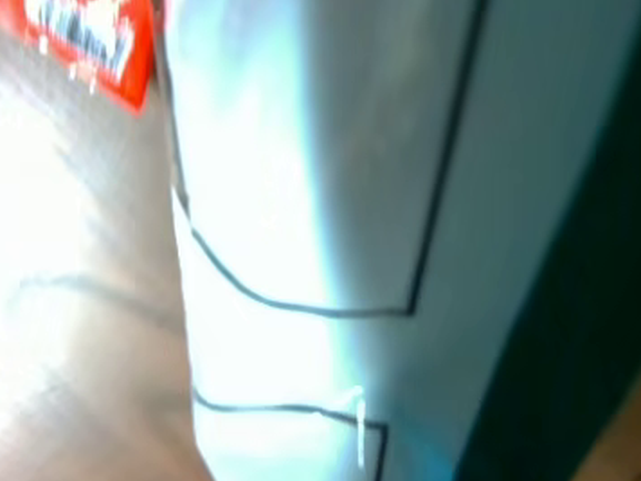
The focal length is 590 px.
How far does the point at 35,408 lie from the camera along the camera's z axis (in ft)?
1.061

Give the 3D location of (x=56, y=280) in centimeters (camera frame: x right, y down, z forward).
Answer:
(-13.1, 1.9, 30.3)

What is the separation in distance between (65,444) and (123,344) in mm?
68

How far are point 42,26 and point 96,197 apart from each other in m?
0.083

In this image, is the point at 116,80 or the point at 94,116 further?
the point at 94,116

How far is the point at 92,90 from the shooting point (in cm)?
27.5

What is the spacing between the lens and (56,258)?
0.299m

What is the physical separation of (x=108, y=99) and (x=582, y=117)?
0.780 feet

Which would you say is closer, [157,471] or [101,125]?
[101,125]

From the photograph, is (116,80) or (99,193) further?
(99,193)

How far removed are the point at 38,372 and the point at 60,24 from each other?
180 millimetres

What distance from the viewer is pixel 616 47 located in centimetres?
28.7

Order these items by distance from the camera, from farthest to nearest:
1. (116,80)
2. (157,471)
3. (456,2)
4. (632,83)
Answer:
(157,471)
(632,83)
(456,2)
(116,80)

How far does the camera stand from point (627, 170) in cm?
30.8

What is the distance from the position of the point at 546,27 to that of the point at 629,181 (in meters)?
0.098

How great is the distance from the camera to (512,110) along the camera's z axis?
293 millimetres

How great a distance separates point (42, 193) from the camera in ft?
0.947

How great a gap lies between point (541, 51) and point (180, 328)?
0.235m

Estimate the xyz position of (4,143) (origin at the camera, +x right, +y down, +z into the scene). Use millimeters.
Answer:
(-147, -46, 280)

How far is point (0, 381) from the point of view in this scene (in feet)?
1.040

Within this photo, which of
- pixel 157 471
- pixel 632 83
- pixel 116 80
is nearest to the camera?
pixel 116 80

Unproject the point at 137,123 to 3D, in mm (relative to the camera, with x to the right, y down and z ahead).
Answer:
(-86, -56, 281)

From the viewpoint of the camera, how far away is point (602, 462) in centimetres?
36.6
